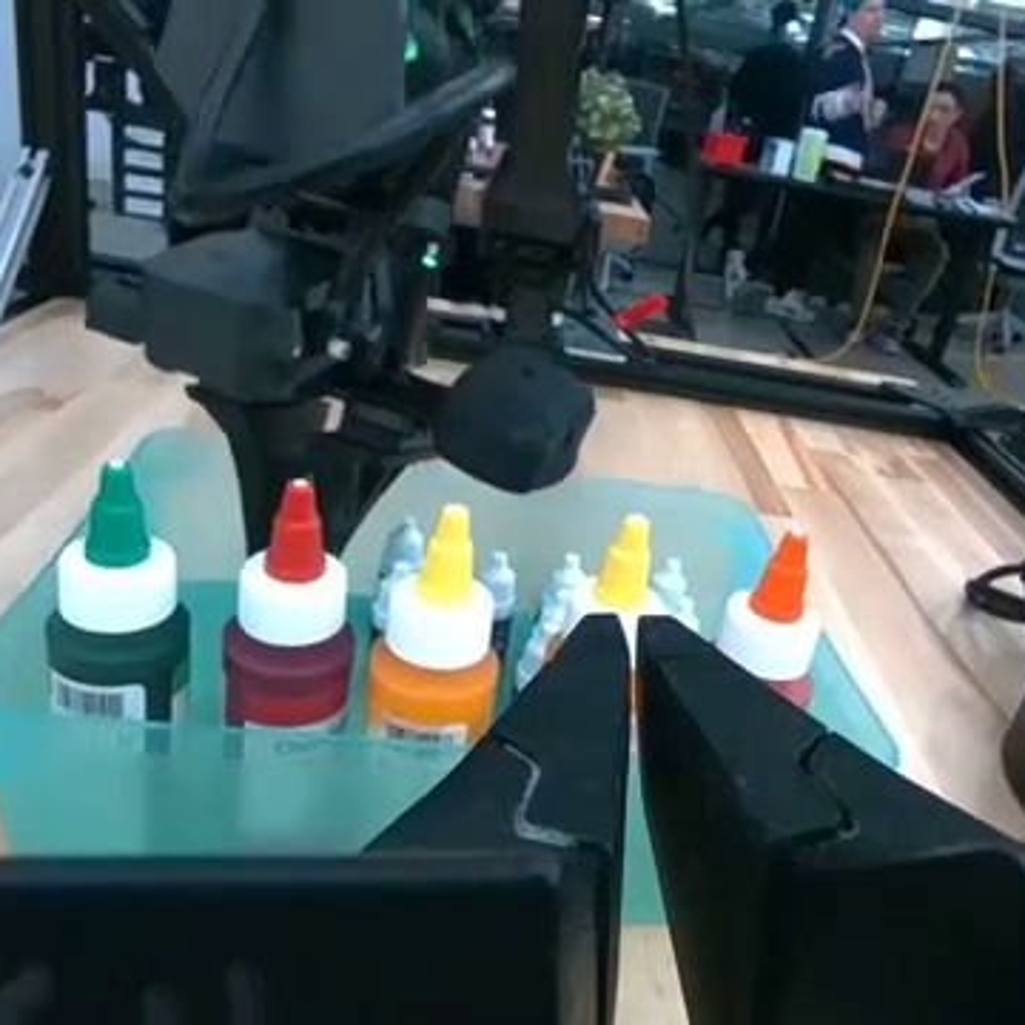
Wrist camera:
[request] The length of the small bottle near (118, 627) is what?
[1] 0.03 m
[2] 0.06 m
[reply] 2
[request] what depth is the small bottle near (118, 627) at
[1] 0.11 m
[2] 0.22 m
[reply] 2
[request] What's the z-distance of the teal bin from the camera?
[1] 0.13 m
[2] 0.22 m
[3] 0.08 m
[reply] 2
